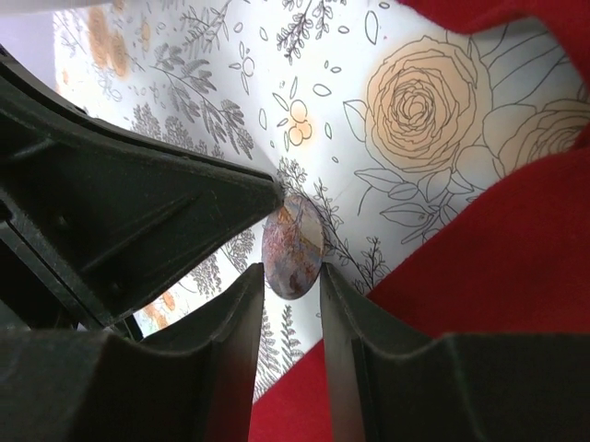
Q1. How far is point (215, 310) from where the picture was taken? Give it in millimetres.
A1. 93 mm

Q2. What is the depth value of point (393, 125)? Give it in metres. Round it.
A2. 0.12 m

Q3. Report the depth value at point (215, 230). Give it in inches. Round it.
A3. 6 in

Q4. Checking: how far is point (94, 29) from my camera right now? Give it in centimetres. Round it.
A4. 28 cm

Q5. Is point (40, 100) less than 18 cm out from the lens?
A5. Yep

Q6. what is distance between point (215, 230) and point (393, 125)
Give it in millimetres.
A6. 78 mm

